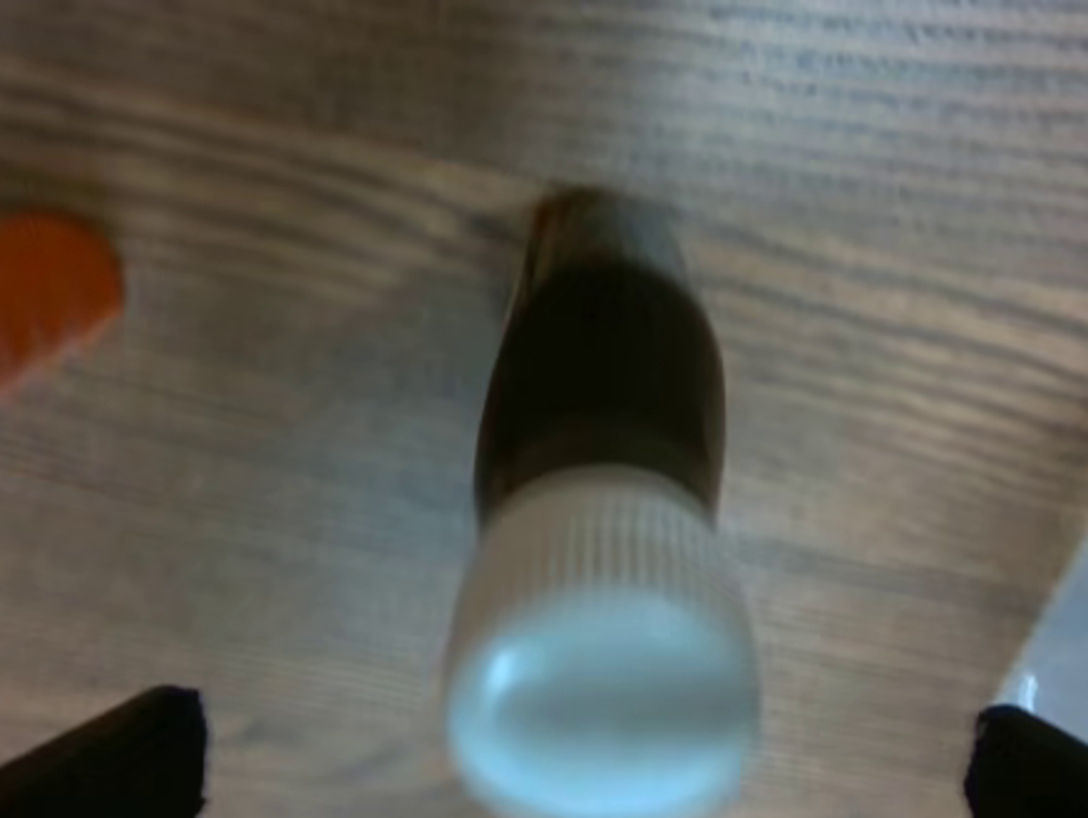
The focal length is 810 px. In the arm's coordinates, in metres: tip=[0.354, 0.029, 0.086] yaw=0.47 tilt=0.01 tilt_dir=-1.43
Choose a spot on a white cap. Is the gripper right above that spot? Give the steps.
White cap: pixel (599, 682)
Going straight down, the gripper lands at: (583, 409)
Offset right in the image ~ 0.002 m
Offset up in the image ~ 0.025 m, after correcting for the viewing angle (in raw pixels, the point is below the landing spot)
Image right, in the arm's axes = (cos(yaw), sin(yaw)) = (cos(0.47), sin(0.47)) = (0.892, 0.453)
Image up, in the arm's axes = (-sin(yaw), cos(yaw)) = (-0.453, 0.892)
Move = offset right * image right + offset up * image up = 0.002 * (0.892, 0.453) + 0.025 * (-0.453, 0.892) = (-0.010, 0.023) m
Target = tip + move = (0.354, 0.029) + (-0.010, 0.023) = (0.344, 0.052) m
Length of the move = sqrt((-0.010)**2 + 0.023**2) = 0.025 m
Lined up (within 0.02 m)? 0.025 >= 0.02, so no
